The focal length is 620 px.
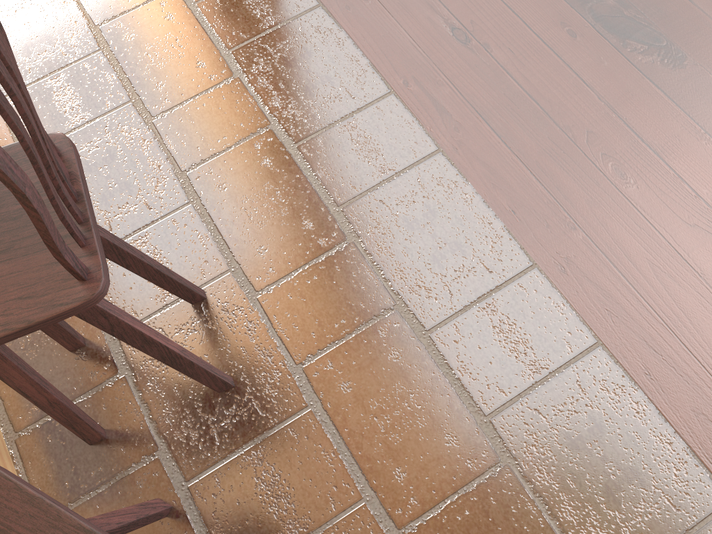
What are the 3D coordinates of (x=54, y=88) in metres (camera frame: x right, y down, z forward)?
(-1.15, -0.68, 2.34)

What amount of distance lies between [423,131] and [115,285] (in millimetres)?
1161

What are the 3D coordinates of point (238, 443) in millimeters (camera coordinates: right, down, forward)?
(-340, 508, 1777)

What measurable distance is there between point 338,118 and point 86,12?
3.86 feet

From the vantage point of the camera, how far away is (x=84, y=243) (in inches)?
42.6

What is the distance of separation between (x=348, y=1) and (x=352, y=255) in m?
1.10

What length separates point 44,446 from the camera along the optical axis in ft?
5.94

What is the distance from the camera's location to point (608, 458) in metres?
1.70

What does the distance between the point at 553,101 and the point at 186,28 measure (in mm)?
1427

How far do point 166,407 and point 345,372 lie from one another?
54 centimetres

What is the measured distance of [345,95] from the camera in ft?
7.36

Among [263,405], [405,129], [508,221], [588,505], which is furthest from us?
[405,129]

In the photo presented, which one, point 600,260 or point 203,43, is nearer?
point 600,260

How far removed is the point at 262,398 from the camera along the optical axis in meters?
1.82

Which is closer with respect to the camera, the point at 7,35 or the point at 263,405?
the point at 263,405

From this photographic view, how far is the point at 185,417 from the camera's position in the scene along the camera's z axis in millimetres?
1817

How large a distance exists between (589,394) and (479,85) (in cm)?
114

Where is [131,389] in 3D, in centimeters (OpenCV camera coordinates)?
(-68, 37, 186)

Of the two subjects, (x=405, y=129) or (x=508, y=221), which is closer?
(x=508, y=221)

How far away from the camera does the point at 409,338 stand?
1.87 m

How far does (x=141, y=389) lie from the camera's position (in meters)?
1.86

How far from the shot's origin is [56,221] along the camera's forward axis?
1112 mm

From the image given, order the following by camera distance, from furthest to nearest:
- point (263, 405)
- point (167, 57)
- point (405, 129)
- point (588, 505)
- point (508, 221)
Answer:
point (167, 57), point (405, 129), point (508, 221), point (263, 405), point (588, 505)
